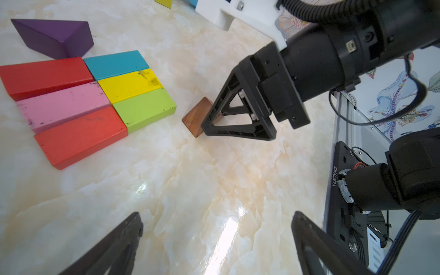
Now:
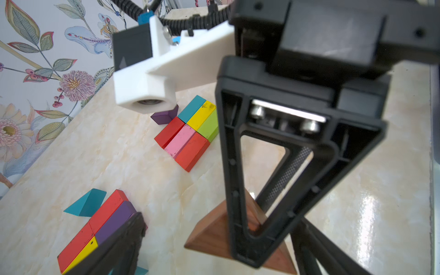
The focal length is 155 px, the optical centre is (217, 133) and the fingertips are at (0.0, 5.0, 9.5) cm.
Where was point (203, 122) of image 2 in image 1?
[131, 97]
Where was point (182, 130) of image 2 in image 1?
[82, 87]
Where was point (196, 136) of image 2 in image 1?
[107, 113]
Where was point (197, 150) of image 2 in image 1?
[99, 138]
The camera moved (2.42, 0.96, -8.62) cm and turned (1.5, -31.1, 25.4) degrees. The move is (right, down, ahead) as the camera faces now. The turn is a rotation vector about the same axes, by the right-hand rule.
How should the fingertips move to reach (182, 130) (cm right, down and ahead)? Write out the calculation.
Same point in image 1: (82, 87)
Lens distortion: small
Corrected for the turn = (82, 87) rotated by (-1.5, 31.1, -25.4) degrees = (184, 133)
Parallax in y = 133 - 130 = 3 px, too small to triangulate
Depth by eye: about 29.1 cm
Right of the camera = (x - centre x) * depth / focal length = (182 - 217) * 29.1 / 155 = -6.6 cm
Down from the camera = (y - centre y) * depth / focal length = (130 - 133) * 29.1 / 155 = -0.6 cm
From the fingertips = (right, down, depth) - fingertips = (-6.6, -0.6, 29.1) - (0.0, 5.0, 9.5) = (-6.6, -5.6, 19.6) cm
Between the fingers? no
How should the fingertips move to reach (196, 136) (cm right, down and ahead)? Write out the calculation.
Same point in image 1: (107, 113)
Lens distortion: small
Corrected for the turn = (107, 113) rotated by (-1.5, 31.1, -25.4) degrees = (206, 144)
Parallax in x = 206 - 196 = 10 px
Pixels from centre = 206 - 217 = -11 px
Depth = (focal length * move right - pixels from centre * move ahead) / parallax = (155 * 2.42 - (-11) * (-8.62)) / 10 = (375.1 - 94.82) / 10 = 280.28 / 10 = 28.0 cm
Right of the camera = (x - centre x) * depth / focal length = (196 - 217) * 28.0 / 155 = -3.8 cm
Down from the camera = (y - centre y) * depth / focal length = (136 - 133) * 28.0 / 155 = 0.5 cm
From the fingertips = (right, down, depth) - fingertips = (-3.8, 0.5, 28.0) - (0.0, 5.0, 9.5) = (-3.8, -4.5, 18.5) cm
Between the fingers? no
